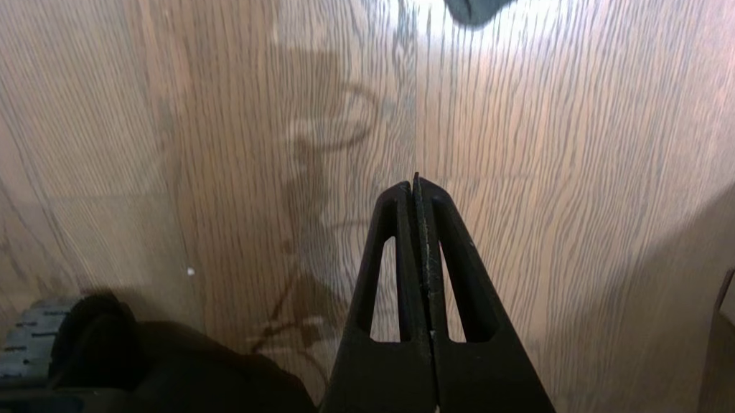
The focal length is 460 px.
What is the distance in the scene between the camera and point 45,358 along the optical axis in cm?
41.2

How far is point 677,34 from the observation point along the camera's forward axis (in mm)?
412

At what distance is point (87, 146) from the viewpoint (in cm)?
45.1

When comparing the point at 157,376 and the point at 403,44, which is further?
the point at 157,376

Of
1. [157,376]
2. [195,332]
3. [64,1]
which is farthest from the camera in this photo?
[195,332]

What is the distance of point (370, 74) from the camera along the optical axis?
16.72 inches

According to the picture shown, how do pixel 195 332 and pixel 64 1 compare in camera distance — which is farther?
pixel 195 332

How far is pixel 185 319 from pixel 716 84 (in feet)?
1.998

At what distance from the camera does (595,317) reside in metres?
0.546

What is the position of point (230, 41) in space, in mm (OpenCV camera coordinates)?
(-123, -147, 412)

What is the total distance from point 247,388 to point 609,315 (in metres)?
0.433

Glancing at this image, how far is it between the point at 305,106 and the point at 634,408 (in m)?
0.586

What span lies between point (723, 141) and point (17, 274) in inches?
30.06

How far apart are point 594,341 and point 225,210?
0.467 metres

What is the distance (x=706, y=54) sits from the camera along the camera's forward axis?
418 millimetres

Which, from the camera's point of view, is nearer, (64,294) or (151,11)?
(151,11)

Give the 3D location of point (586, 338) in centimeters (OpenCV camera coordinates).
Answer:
(26.8, 16.2, 56.0)

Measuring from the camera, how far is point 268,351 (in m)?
0.557

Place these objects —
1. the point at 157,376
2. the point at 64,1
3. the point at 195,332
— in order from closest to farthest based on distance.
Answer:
1. the point at 64,1
2. the point at 157,376
3. the point at 195,332

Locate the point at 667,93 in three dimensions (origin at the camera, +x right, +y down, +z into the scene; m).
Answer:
(0.287, -0.109, 0.435)

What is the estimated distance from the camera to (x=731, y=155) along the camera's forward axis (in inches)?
18.03

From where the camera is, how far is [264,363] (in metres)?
0.563

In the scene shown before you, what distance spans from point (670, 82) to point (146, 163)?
0.513 meters
